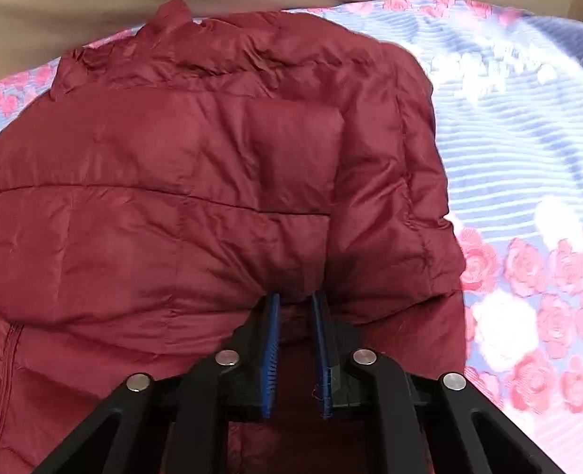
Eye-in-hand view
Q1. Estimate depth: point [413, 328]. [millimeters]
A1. Depth: 101 millimeters.

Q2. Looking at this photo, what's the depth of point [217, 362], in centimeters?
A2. Close to 7.1 centimeters.

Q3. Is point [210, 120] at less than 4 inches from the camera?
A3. Nope.

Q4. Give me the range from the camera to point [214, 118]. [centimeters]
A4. Depth: 13.2 centimeters.

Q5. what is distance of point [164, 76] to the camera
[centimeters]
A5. Somewhere near 15.5 centimeters.

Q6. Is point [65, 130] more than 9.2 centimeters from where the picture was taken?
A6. Yep.

